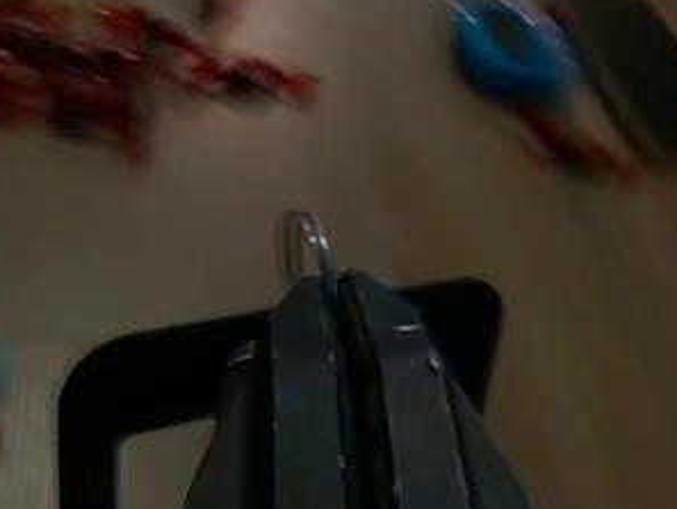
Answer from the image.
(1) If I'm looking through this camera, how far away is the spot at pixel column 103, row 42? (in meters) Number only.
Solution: 0.39
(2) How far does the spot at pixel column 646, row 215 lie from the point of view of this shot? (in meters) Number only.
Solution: 0.44
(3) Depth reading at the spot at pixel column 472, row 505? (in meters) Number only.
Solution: 0.07
